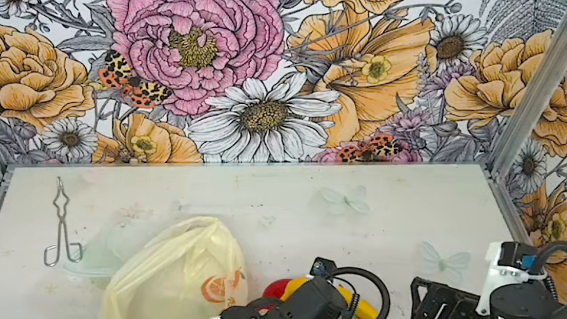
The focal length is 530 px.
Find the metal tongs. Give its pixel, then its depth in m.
(60, 201), 1.180 m
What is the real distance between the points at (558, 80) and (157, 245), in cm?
86.3
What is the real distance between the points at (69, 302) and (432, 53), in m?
0.868
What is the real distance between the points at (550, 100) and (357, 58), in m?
0.415
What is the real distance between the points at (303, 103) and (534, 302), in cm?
72.6
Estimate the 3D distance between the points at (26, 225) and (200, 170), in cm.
41.2
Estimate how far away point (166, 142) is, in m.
1.233
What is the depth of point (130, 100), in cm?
113.6
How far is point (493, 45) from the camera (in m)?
1.042
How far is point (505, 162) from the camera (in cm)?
124.5
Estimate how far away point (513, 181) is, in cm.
123.2
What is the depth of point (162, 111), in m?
1.157
